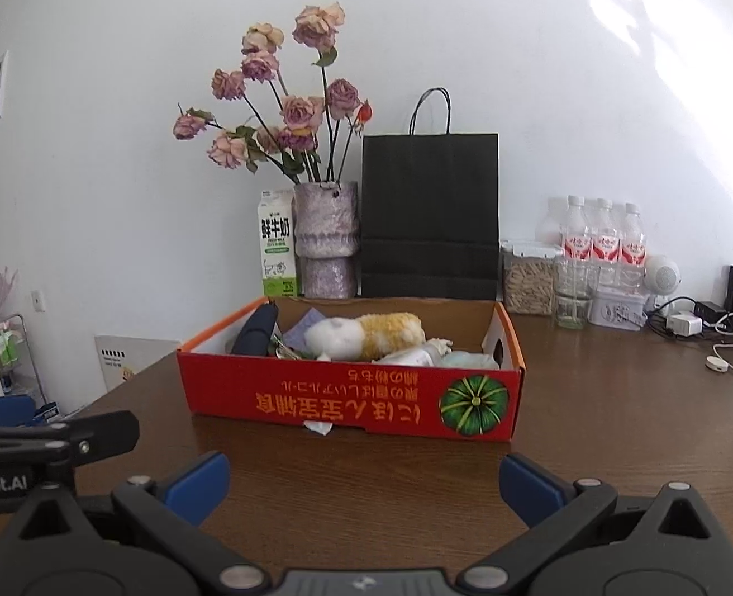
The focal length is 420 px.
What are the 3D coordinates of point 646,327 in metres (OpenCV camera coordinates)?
(0.524, 0.037, 0.652)

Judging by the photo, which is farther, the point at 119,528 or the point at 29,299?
the point at 29,299

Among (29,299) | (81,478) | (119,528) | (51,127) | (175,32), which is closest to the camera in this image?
(119,528)

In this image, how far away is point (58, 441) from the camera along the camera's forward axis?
0.11 metres

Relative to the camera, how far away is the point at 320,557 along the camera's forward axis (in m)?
0.22

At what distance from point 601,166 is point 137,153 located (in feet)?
3.83

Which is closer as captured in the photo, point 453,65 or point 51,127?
point 453,65

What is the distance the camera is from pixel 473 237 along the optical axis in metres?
0.72

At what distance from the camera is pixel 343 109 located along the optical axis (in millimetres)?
677

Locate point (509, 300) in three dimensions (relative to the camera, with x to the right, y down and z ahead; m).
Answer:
(0.264, 0.000, 0.738)

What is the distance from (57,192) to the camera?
1.14m

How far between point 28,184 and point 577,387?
6.034 feet

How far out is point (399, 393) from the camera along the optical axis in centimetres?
34.6

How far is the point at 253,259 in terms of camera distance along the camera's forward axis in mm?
986

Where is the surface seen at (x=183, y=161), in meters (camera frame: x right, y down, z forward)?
(-0.474, -0.372, 0.979)

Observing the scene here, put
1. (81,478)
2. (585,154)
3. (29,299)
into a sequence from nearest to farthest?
1. (81,478)
2. (585,154)
3. (29,299)

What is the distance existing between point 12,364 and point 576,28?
2102mm

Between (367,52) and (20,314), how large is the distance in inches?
67.70

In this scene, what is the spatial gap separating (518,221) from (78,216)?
4.308 feet

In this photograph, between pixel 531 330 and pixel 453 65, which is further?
pixel 453 65

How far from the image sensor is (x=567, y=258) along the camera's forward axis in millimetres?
690

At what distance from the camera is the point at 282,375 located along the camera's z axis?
36.4 centimetres

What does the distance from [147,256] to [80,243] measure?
13.87 inches
